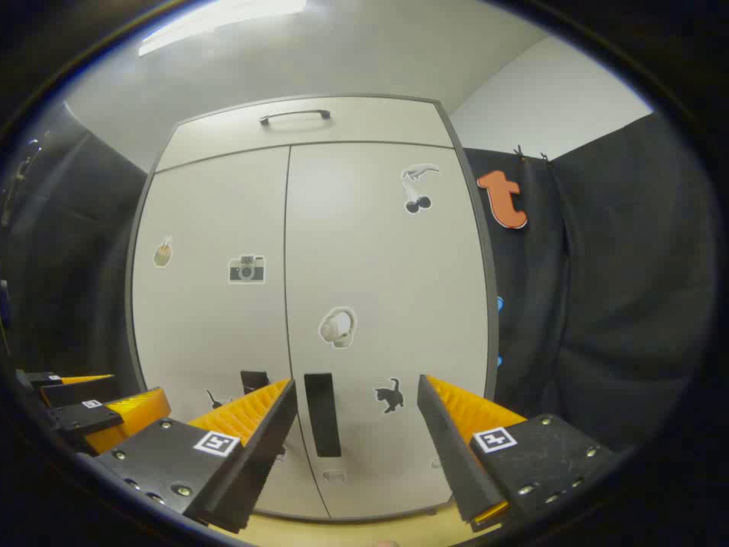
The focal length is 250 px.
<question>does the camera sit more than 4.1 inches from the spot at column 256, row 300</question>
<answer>Yep</answer>
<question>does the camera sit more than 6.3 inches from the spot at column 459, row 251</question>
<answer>Yep</answer>
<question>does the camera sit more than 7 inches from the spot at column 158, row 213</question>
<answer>Yep</answer>
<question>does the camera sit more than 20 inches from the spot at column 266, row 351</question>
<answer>Nope</answer>
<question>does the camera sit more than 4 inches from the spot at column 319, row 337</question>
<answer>Yep</answer>
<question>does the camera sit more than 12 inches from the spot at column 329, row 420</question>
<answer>Nope</answer>
